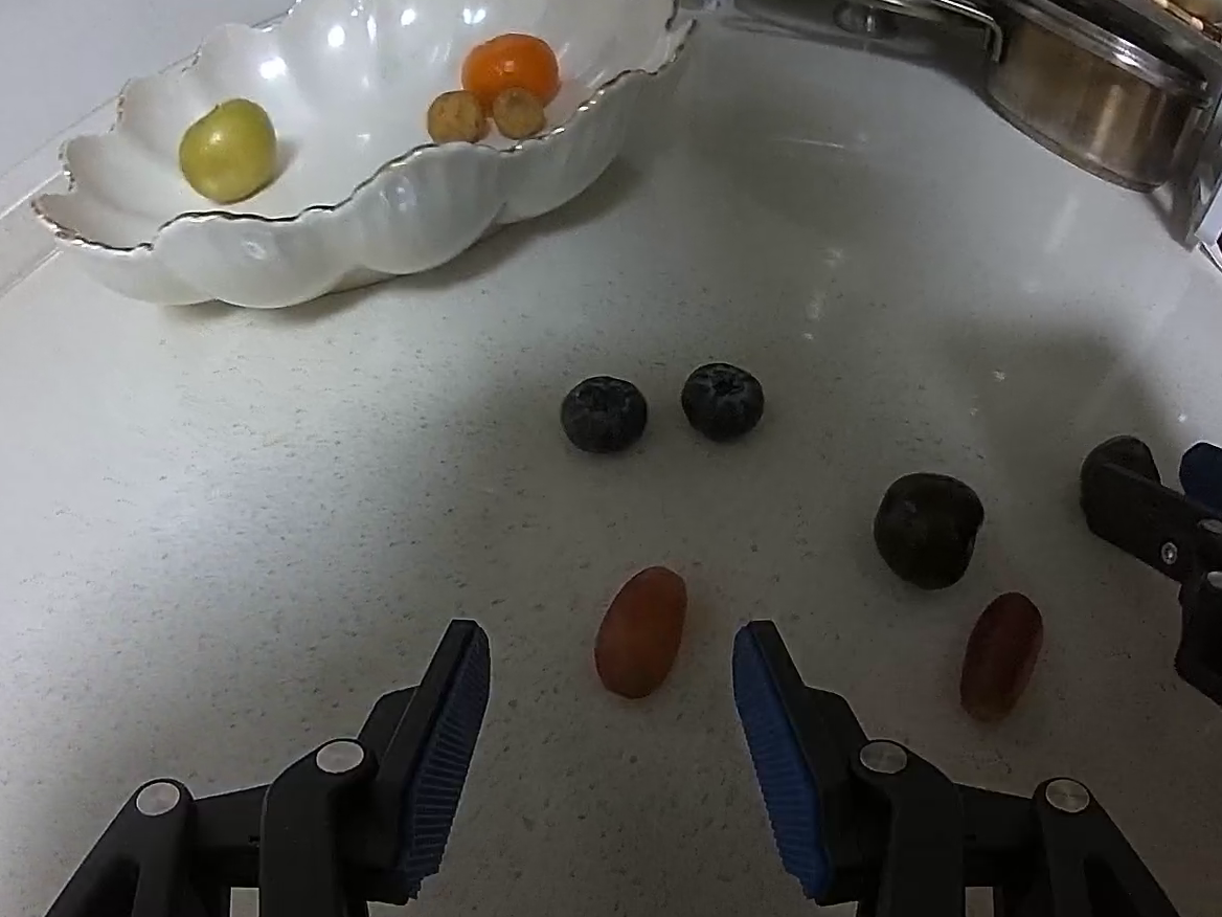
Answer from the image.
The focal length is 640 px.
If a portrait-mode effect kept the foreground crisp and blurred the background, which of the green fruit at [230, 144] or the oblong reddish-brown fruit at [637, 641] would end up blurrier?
The green fruit.
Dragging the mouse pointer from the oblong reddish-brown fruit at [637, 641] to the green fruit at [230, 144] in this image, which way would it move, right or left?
Left.
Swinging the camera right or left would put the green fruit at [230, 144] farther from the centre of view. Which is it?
Right.
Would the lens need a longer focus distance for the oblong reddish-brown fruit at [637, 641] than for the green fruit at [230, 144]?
No.
